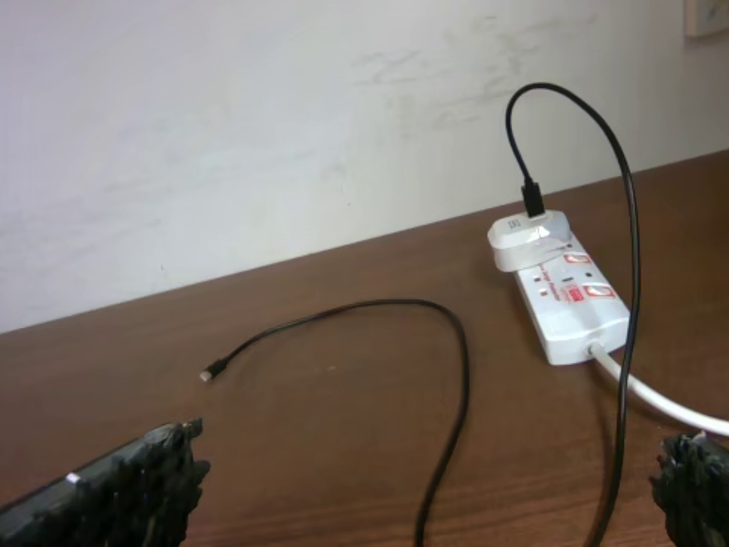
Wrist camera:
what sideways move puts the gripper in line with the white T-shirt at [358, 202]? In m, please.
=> I can't find the white T-shirt in this picture.
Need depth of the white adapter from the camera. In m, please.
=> roughly 0.418 m
